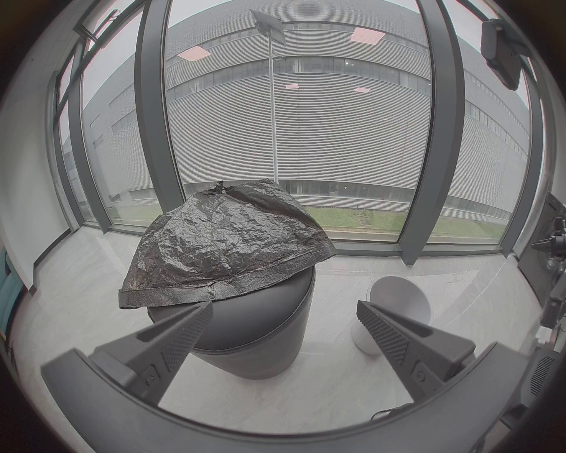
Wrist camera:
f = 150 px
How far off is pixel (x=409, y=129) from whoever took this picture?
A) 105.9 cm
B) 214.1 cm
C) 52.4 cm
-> C
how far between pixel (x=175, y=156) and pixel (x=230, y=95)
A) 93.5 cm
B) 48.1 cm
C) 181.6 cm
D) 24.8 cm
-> B
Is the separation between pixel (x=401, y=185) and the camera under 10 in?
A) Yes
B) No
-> B
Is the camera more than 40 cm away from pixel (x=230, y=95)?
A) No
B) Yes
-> B
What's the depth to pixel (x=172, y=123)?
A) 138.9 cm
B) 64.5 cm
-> B
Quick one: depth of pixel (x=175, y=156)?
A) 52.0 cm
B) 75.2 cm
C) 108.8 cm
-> B
